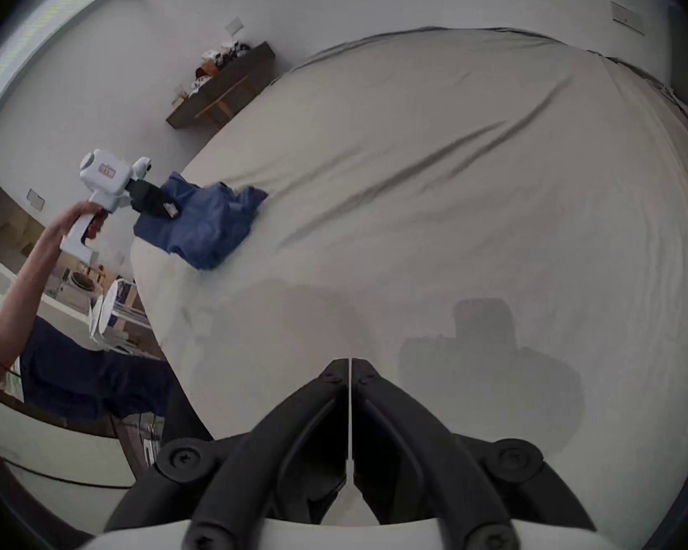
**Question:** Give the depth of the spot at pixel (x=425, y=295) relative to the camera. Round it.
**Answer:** That's 21 cm.

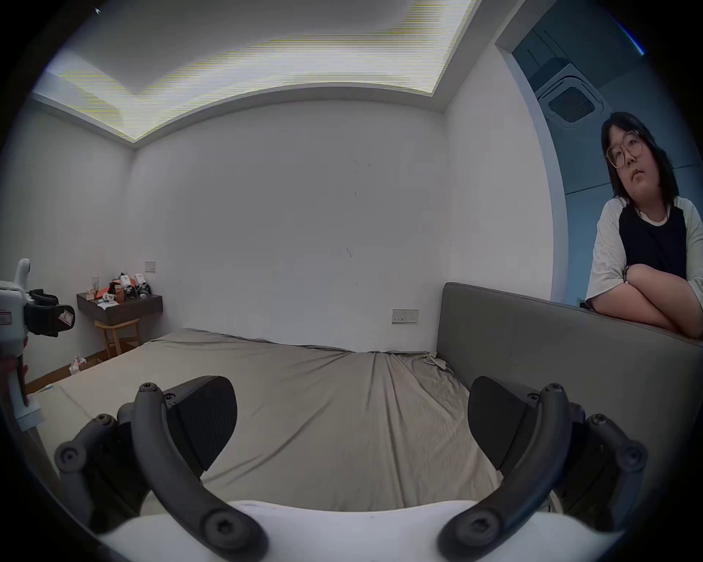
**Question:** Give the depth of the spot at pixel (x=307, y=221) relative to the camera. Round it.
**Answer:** That's 128 cm.

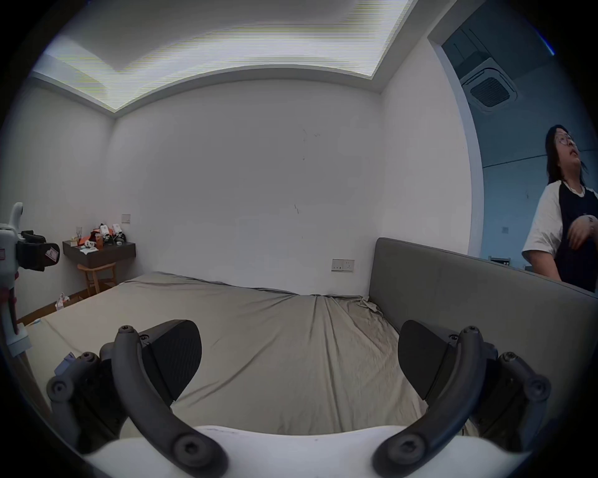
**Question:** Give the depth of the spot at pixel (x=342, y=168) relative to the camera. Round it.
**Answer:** That's 126 cm.

